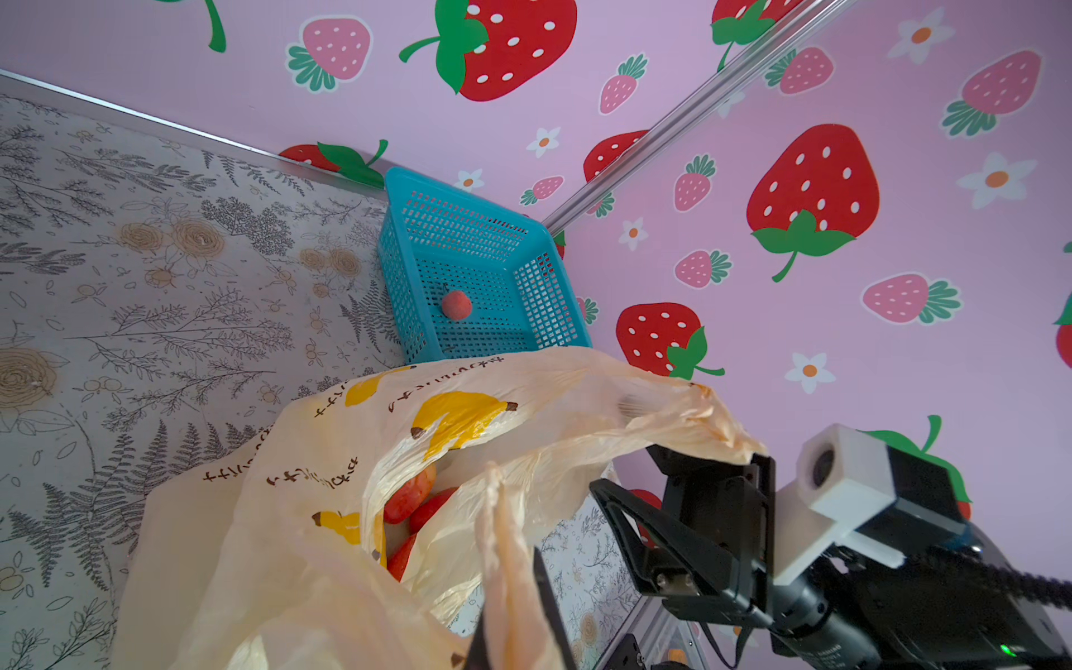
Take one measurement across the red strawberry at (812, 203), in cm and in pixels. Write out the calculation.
Physical size: about 17.3 cm
Edge pixels: (784, 152), (837, 248)
Size in the image = sqrt((837 - 784)^2 + (248 - 152)^2) = 110 px
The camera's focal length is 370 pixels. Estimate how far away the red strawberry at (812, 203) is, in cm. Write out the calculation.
Depth = focal length * physical size / size in the image = 370 * 17.3 / 110 = 58.2 cm
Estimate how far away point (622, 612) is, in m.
0.62
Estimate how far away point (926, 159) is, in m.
0.52
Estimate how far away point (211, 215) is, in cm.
39.3
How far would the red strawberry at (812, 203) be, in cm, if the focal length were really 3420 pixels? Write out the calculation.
Depth = focal length * physical size / size in the image = 3420 * 17.3 / 110 = 537.9 cm
